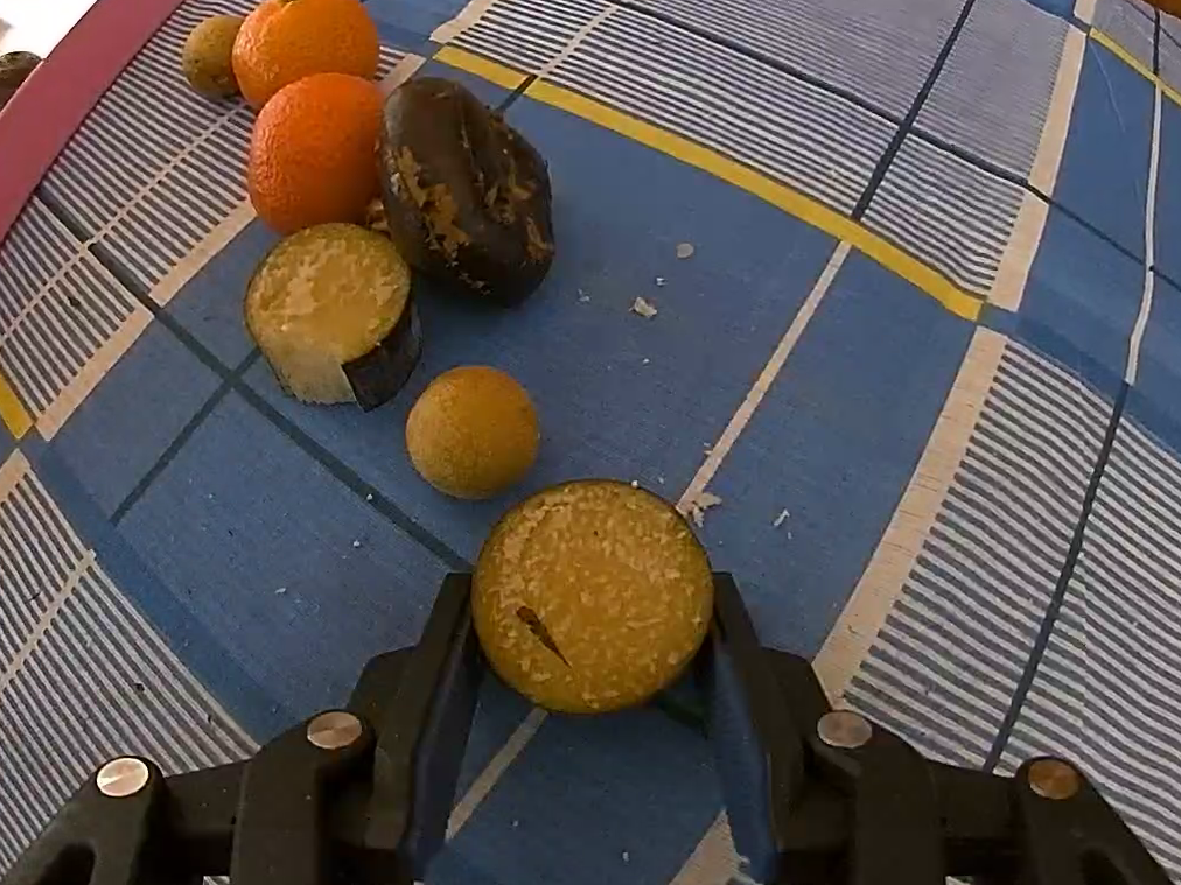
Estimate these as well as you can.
Which of these is longer in real life, the large dark brown fruit at pixel <461, 185> or the small round yellow fruit at pixel <474, 416>?
(A) the small round yellow fruit
(B) the large dark brown fruit

B

Relative to where the small round yellow fruit at pixel <474, 416> is in the frame, is the large dark brown fruit at pixel <461, 185> up or down?
(A) down
(B) up

B

Left or right: which way does the blue checked cloth at pixel <1057, 395> travel to reach the small round yellow fruit at pixel <474, 416> in this shot?
(A) left
(B) right

A

Picture-wise, does getting the large dark brown fruit at pixel <461, 185> to the blue checked cloth at pixel <1057, 395> require moving it down or up?
(A) down
(B) up

A

Left or right: which way does the large dark brown fruit at pixel <461, 185> travel to reach the blue checked cloth at pixel <1057, 395> in this shot?
(A) left
(B) right

B

